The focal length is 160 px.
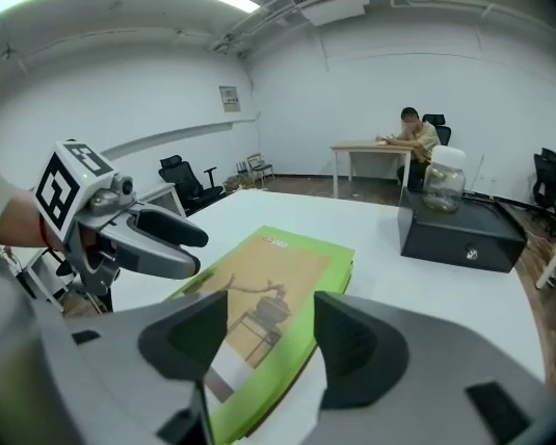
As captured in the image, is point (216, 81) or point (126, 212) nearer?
point (126, 212)

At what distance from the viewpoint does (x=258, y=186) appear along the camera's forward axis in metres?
3.313

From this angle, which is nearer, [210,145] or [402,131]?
[402,131]

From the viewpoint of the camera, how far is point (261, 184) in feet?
11.238

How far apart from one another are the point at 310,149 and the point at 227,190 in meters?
1.924

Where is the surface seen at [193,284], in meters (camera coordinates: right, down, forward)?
(-0.110, 0.083, 0.183)

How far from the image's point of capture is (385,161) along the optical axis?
91.74 inches

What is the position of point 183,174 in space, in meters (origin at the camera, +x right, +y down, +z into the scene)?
(-1.435, -0.726, 2.065)

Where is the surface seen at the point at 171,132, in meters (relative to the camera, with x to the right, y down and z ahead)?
(-1.736, -1.469, 2.008)

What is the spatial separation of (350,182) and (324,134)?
1.045 metres

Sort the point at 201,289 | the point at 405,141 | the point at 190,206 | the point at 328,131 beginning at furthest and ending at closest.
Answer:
the point at 328,131
the point at 190,206
the point at 405,141
the point at 201,289

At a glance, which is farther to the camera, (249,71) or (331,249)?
(249,71)

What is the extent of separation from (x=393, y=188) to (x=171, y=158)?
3553 mm

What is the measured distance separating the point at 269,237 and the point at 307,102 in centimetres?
329.7

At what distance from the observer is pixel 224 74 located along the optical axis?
2.292 metres

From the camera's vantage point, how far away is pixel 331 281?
6.30 inches

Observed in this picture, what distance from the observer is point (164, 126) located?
183.0 cm

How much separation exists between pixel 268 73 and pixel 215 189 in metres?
2.807

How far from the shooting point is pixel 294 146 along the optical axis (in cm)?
314.7

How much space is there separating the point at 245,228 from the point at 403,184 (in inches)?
80.53

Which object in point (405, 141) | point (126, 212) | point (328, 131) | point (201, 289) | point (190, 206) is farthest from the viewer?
point (328, 131)

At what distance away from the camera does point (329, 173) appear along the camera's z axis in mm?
3058

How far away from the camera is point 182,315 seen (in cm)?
6.7
